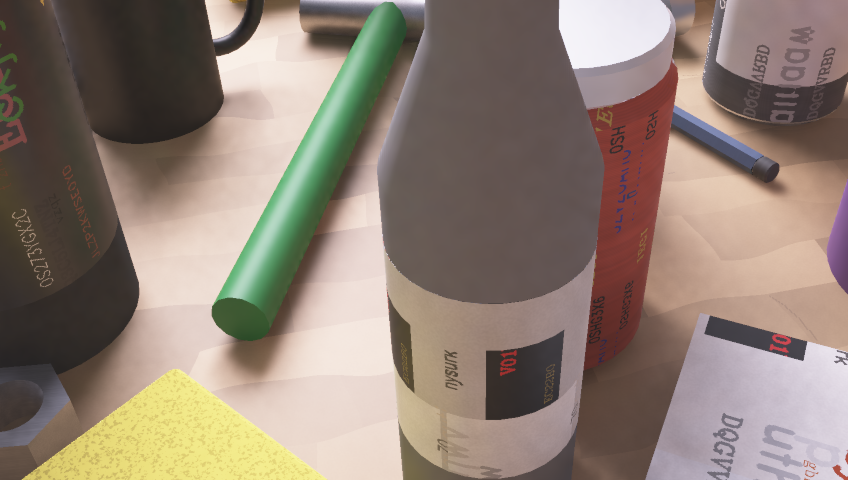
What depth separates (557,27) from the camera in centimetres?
22.1

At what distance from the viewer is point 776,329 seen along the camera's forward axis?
391mm

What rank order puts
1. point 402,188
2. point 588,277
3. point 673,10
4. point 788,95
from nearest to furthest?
point 402,188
point 588,277
point 788,95
point 673,10

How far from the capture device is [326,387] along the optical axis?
376 millimetres

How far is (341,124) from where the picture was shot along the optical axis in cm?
47.6

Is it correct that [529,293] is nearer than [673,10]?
Yes

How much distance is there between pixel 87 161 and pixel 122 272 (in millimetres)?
57

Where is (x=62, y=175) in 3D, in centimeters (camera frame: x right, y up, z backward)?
(-13.2, 2.4, -34.7)

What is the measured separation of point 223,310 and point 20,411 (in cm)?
8.6

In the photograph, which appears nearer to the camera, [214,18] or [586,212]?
[586,212]

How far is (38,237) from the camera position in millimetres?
348

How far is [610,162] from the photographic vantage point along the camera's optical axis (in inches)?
12.06

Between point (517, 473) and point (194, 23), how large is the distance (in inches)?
12.13

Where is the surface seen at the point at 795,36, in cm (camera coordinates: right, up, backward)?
(18.1, 9.9, -46.4)

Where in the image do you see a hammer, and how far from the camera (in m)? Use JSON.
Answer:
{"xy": [315, 158], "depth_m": 0.452}

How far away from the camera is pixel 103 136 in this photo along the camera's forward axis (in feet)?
1.693

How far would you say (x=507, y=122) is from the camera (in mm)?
220

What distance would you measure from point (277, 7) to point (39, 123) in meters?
0.319
